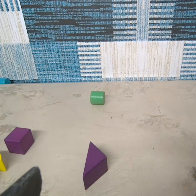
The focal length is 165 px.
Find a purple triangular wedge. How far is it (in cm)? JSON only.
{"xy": [94, 166], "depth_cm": 22.8}
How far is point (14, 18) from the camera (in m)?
0.466
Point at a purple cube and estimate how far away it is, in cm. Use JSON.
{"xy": [19, 140], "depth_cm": 27.0}
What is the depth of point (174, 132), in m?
0.320
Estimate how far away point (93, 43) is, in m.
0.500
